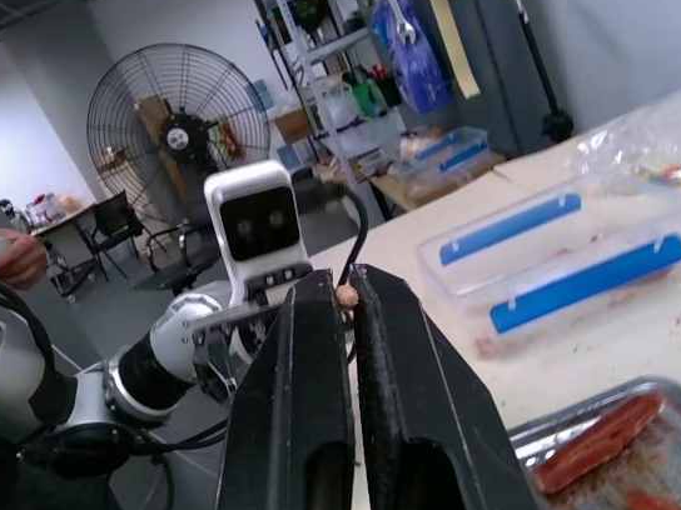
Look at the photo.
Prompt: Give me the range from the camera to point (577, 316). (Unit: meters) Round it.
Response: 0.41 meters.

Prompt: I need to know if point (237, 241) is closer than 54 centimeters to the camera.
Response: Yes.

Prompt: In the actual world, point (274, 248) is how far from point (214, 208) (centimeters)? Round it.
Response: 4 centimeters.

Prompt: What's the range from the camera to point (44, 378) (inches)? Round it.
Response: 13 inches.

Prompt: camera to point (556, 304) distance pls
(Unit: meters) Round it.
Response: 0.38 meters.

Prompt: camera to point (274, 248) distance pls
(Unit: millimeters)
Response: 270 millimeters.

